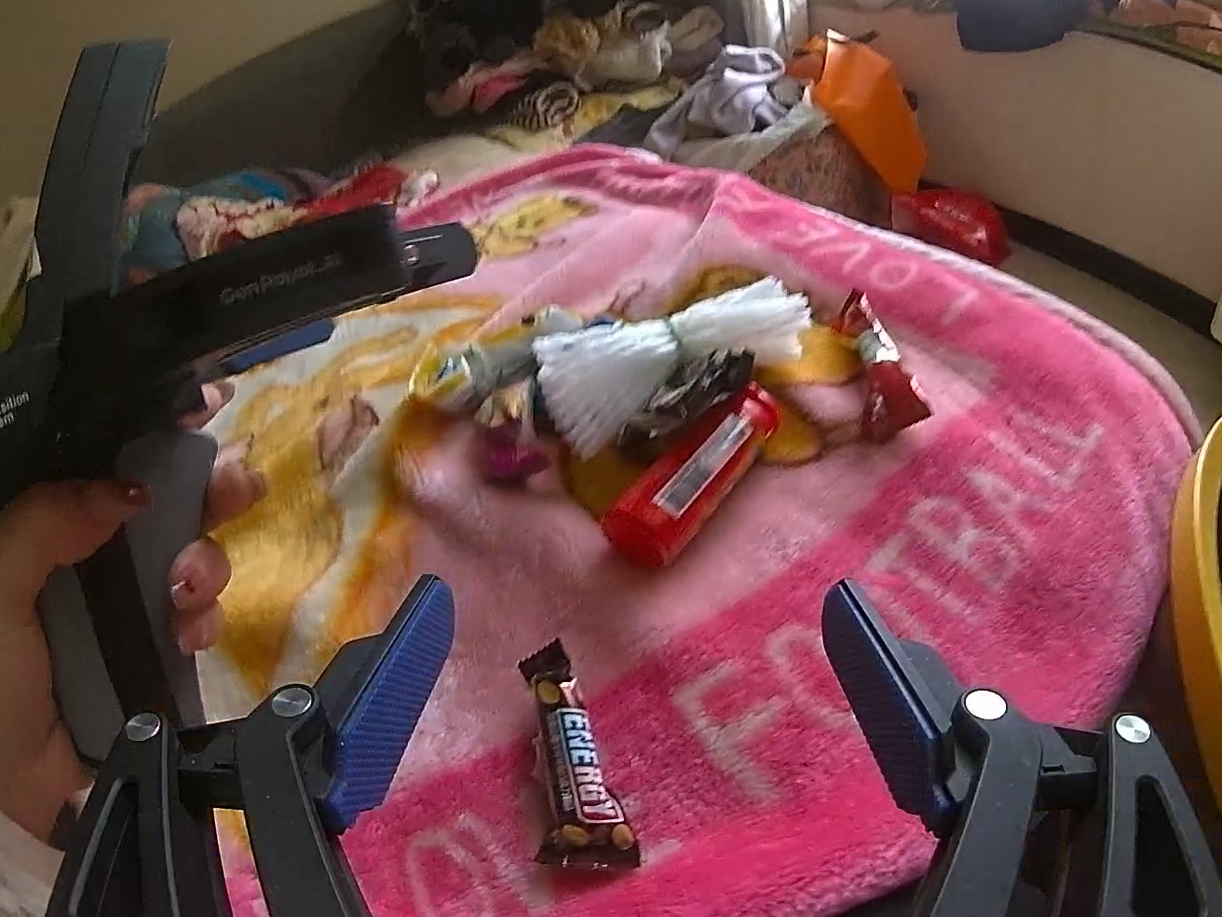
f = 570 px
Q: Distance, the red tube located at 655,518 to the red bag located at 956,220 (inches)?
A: About 55 in.
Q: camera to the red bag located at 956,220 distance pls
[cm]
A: About 120 cm from the camera.
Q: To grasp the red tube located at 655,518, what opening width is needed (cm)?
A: That'd be about 3 cm.
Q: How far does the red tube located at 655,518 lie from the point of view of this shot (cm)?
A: It's roughly 21 cm from the lens.
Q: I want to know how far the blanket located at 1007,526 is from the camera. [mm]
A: 197 mm, roughly.
